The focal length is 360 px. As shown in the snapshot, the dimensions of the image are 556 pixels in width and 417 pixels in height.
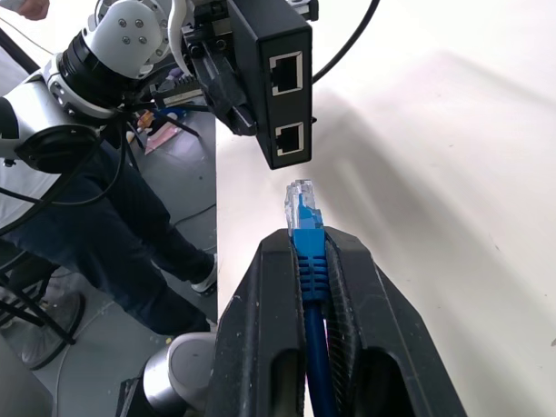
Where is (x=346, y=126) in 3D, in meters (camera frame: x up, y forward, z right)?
(0.067, 0.295, 0.056)

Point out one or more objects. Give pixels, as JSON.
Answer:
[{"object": "blue Ethernet cable", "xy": [302, 227]}]

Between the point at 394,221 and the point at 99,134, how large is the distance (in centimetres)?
24.8

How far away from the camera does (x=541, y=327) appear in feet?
0.48

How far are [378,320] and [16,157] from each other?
12.84 inches

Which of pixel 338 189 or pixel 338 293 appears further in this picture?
pixel 338 189

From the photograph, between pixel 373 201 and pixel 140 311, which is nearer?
pixel 373 201

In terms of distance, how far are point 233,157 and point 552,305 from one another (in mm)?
264

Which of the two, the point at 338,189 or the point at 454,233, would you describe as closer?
the point at 454,233

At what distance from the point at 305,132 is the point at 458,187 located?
0.365 ft

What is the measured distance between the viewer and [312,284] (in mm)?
78

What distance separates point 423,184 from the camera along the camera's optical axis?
0.22m

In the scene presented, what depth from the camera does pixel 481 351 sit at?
15.3 centimetres

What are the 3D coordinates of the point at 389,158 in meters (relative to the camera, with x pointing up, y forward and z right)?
(0.035, 0.251, 0.078)

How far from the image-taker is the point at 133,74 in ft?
0.86

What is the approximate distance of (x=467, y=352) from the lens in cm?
15.5

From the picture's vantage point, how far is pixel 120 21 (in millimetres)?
230

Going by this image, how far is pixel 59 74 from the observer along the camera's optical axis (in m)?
0.26
